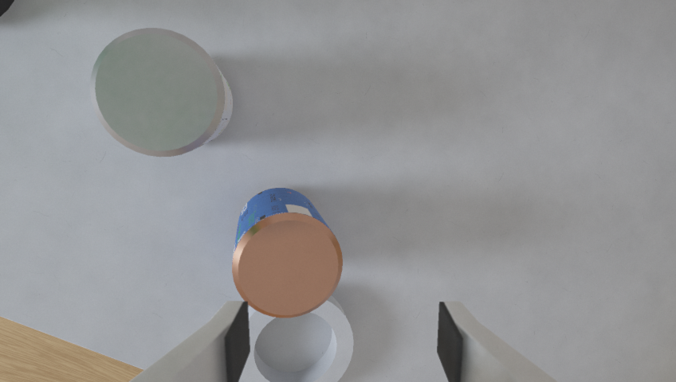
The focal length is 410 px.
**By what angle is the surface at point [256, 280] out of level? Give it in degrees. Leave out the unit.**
0

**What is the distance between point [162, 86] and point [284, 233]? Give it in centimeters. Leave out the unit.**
11.5

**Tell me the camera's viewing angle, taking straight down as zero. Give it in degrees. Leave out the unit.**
15

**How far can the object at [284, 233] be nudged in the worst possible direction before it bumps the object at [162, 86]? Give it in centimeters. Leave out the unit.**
6.0

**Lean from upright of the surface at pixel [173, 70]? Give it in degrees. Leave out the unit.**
90

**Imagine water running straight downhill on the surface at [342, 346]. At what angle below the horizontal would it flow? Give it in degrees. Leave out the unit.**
0

